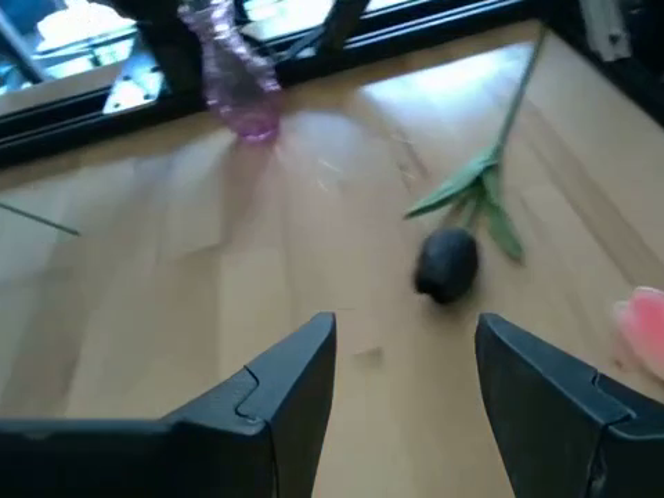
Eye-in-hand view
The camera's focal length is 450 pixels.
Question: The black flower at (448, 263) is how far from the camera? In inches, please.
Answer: about 9.3 in

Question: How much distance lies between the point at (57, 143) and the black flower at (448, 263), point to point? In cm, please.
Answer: about 42.1 cm

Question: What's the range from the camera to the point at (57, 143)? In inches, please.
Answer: about 18.3 in

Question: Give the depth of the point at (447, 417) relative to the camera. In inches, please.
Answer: about 8.5 in

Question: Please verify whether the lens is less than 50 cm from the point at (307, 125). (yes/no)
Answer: yes

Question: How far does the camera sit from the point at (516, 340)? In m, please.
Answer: about 0.083 m

